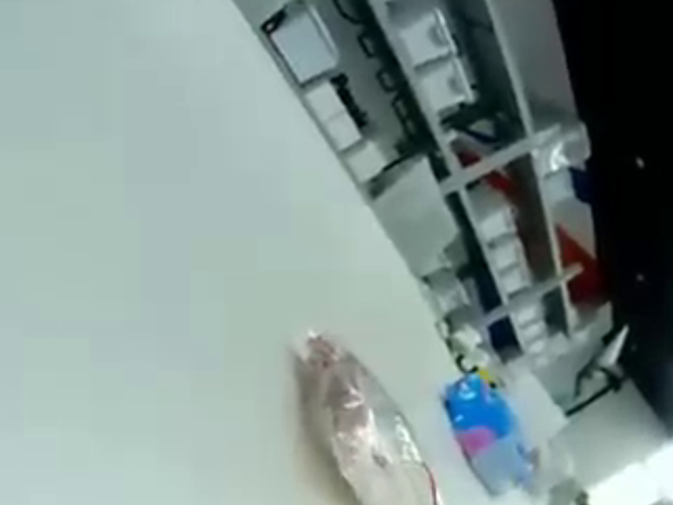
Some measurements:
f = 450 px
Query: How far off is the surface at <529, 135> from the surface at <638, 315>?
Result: My estimate is 312 cm.
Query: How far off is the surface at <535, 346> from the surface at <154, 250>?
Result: My estimate is 538 cm.
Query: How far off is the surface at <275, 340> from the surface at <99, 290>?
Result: My estimate is 10 cm.
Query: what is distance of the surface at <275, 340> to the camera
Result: The depth is 20 cm.
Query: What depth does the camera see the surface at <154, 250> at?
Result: I'd say 15 cm.
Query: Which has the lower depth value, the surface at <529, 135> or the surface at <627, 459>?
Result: Going with the surface at <529, 135>.
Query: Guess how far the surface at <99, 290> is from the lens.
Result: Maybe 11 cm.
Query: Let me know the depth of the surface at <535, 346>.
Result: It's about 483 cm away.
